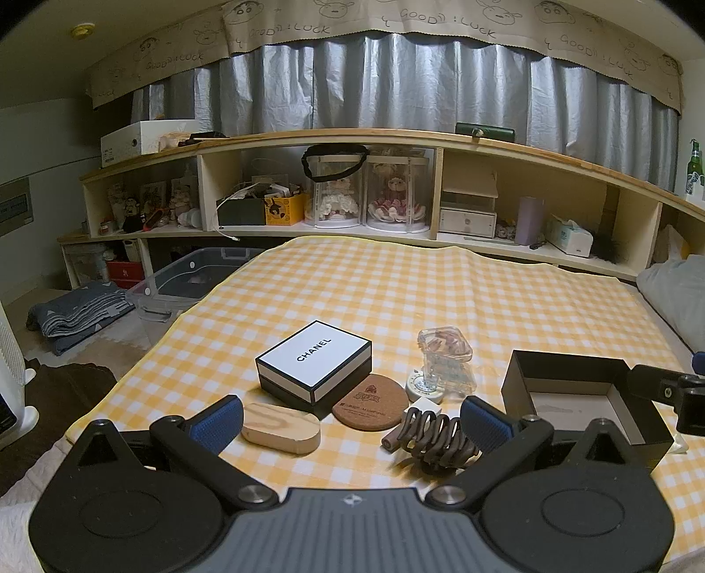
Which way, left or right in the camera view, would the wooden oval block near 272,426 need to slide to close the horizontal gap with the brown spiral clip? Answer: right
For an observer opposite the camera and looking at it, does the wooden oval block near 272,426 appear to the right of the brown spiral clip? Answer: yes
